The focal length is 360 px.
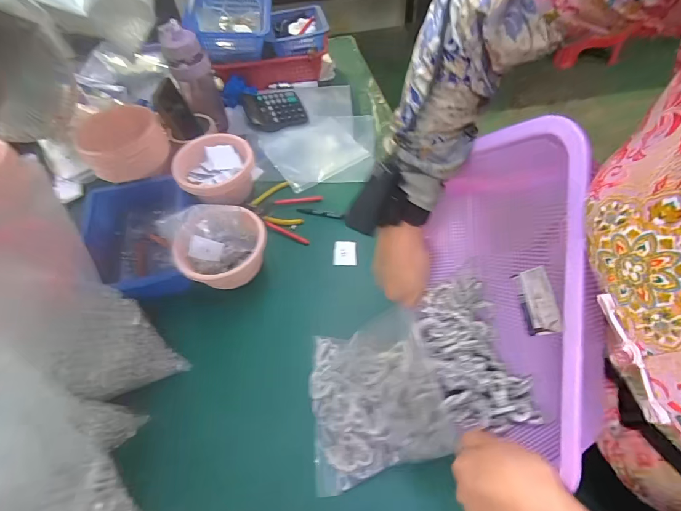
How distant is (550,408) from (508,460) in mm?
105

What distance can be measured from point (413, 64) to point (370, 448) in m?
0.45

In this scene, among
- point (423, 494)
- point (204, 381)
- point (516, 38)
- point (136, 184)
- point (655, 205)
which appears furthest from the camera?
point (136, 184)

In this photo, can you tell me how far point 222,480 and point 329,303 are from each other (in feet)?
1.04

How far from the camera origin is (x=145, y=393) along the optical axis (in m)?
0.55

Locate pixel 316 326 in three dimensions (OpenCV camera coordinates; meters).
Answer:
(-0.044, 0.130, 0.651)

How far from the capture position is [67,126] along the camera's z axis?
2.596 feet

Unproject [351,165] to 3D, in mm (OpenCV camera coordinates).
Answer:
(25, -207, 825)

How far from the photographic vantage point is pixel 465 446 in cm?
32.8

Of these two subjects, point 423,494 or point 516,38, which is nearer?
point 516,38

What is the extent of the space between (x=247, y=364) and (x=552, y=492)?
0.48 m

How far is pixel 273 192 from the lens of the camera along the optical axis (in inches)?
30.40

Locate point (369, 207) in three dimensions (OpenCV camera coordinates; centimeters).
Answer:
(2.9, -4.8, 35.6)

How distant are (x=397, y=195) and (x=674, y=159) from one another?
0.21 m

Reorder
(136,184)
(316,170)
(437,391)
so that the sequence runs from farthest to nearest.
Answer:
(316,170), (136,184), (437,391)

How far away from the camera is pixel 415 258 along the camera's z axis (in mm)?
404

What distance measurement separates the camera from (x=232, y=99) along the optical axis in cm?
96.5

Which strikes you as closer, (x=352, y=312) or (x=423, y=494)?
(x=423, y=494)

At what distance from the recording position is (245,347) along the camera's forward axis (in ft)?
2.06

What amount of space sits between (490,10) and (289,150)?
2.077 ft

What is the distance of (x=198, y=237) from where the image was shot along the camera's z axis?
604 millimetres

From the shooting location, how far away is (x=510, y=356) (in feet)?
1.33

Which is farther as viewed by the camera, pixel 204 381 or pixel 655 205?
pixel 204 381
